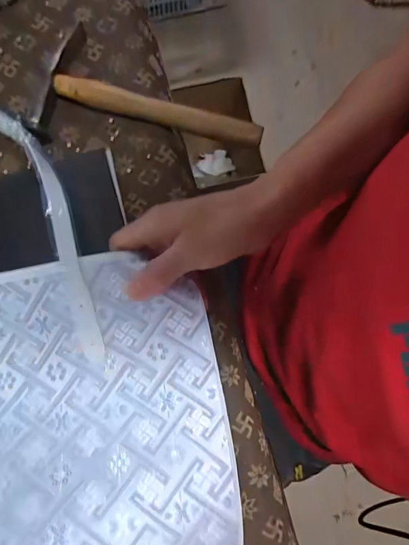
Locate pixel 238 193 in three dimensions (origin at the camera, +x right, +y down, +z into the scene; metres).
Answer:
(0.025, -0.058, 0.299)

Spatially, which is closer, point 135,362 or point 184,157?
point 135,362

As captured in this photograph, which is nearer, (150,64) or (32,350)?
(32,350)

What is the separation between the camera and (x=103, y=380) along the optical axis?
1.028 ft

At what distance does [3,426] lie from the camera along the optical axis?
0.971 feet

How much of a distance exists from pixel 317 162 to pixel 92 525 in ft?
1.073

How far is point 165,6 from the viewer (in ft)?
4.183

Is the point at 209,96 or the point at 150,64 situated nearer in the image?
the point at 150,64

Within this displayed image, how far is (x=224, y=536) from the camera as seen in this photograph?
0.277m

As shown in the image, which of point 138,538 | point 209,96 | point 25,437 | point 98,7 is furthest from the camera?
point 209,96

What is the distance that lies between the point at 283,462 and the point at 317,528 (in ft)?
2.293

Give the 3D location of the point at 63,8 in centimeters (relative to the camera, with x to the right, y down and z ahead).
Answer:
(-15.7, -28.7, 44.4)

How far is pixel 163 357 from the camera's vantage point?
315 millimetres

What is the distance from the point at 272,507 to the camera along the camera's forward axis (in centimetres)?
32.7

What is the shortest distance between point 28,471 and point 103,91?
14.30 inches

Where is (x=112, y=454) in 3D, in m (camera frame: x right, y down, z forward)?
(-0.074, 0.148, 0.287)

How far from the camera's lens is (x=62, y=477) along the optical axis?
0.273 m

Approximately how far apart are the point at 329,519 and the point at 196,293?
38.64 inches

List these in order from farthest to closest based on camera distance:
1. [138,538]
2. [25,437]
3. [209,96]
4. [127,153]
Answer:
[209,96]
[127,153]
[25,437]
[138,538]

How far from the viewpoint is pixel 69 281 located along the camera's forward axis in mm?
301

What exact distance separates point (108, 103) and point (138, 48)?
0.259ft

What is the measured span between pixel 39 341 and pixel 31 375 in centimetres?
3.2

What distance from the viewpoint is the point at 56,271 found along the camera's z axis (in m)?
0.301
